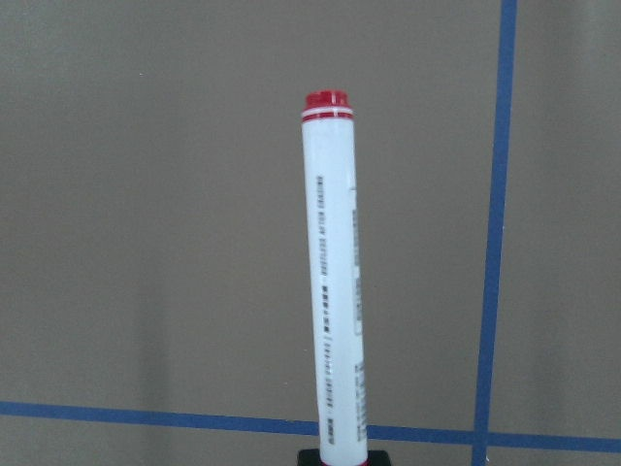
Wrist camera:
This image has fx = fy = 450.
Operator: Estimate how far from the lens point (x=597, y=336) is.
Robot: 0.311 metres
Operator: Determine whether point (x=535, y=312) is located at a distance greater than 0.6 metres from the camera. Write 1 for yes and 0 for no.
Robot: 0
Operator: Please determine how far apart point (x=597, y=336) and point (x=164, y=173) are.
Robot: 0.321 metres
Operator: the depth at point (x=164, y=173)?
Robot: 0.314 metres
